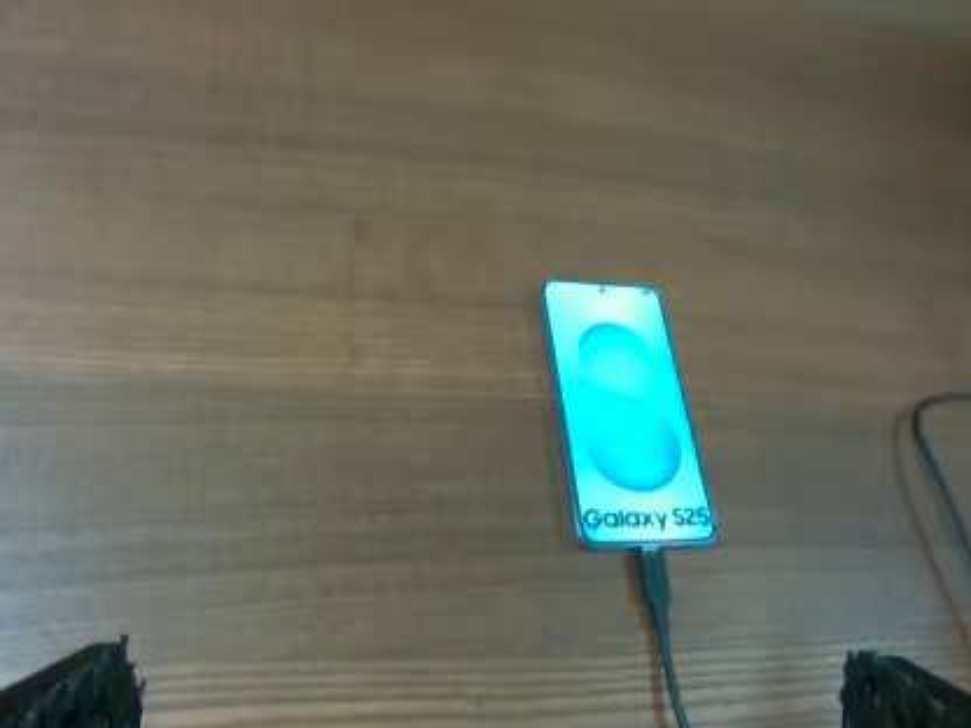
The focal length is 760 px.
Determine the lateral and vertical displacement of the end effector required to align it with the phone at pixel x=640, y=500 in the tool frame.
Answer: Right: 2.5 inches / down: 4.6 inches.
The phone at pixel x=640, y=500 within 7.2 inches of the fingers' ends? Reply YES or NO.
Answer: NO.
